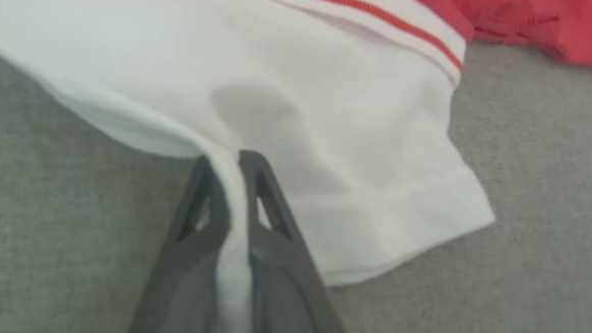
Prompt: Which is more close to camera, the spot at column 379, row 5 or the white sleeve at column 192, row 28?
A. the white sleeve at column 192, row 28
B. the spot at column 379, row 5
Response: A

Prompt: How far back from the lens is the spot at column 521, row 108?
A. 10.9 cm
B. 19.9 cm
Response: B

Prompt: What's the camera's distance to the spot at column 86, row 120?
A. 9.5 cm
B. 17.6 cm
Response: A

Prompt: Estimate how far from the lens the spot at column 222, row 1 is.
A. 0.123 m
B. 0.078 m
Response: A

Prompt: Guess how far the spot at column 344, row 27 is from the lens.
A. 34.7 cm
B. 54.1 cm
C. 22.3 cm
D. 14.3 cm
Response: D

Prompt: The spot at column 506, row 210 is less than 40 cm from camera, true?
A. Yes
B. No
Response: A

